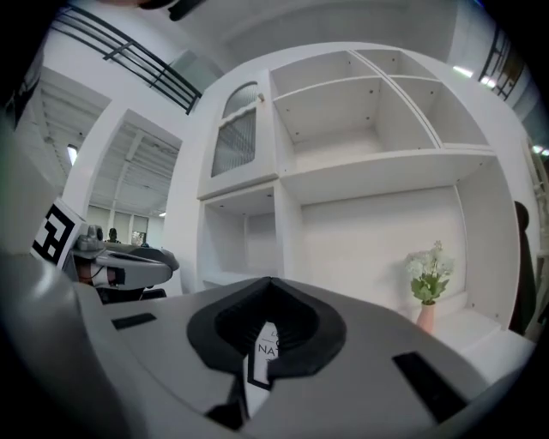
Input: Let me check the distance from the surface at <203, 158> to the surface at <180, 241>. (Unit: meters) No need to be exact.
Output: 0.76 meters
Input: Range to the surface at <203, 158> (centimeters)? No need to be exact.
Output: 44 centimeters
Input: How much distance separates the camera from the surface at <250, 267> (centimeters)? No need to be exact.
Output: 57 centimeters
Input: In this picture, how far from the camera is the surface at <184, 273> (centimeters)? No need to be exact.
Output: 80 centimeters
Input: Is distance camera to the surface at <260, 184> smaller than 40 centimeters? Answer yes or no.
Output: yes
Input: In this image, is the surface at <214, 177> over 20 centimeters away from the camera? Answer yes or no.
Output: yes
